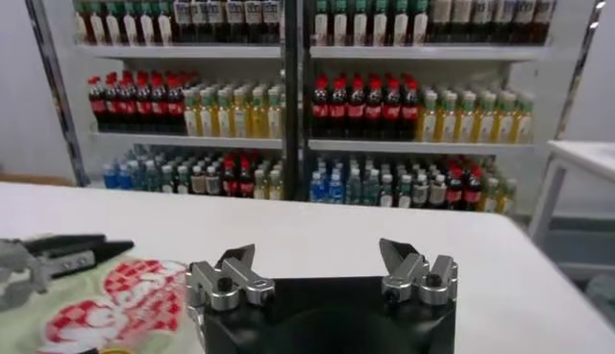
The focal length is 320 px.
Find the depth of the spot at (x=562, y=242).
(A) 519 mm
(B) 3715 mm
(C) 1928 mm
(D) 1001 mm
(C) 1928 mm
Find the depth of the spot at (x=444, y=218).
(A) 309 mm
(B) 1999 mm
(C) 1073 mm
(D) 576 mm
(D) 576 mm
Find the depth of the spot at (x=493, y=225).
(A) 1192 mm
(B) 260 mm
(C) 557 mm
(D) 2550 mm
(C) 557 mm
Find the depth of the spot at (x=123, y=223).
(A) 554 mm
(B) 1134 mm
(A) 554 mm
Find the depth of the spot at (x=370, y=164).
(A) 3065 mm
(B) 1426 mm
(B) 1426 mm
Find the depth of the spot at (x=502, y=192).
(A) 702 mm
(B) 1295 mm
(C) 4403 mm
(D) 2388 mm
(B) 1295 mm
